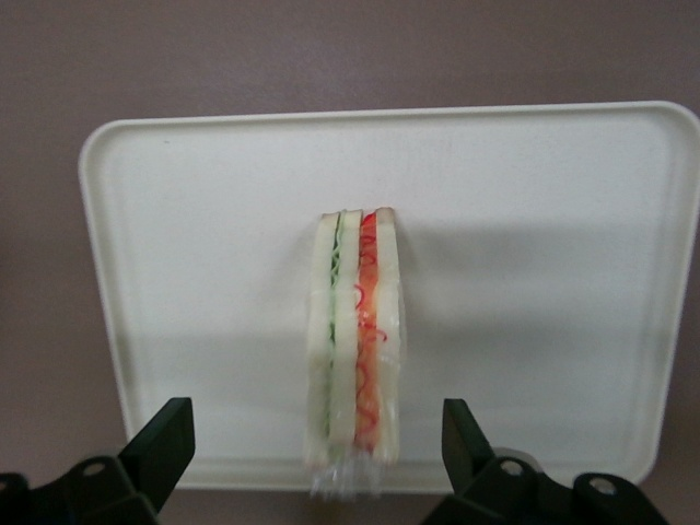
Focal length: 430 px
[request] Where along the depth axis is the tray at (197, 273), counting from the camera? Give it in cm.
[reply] ~29.0 cm.
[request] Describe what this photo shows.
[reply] A sandwich in clear plastic wrap rests on a white tray with rounded corners, with its green and red fillings showing between slices of white bread. The tray is on a plain brownish surface. Two black gripper fingers reach in from the bottom corners of the view.
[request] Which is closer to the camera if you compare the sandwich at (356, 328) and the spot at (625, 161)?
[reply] The sandwich at (356, 328).
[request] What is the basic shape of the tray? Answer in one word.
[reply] Rectangle
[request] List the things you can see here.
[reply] Wrapped sandwich, white tray, black gripper fingers
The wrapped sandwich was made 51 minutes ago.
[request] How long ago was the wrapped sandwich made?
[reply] 51 minutes ago
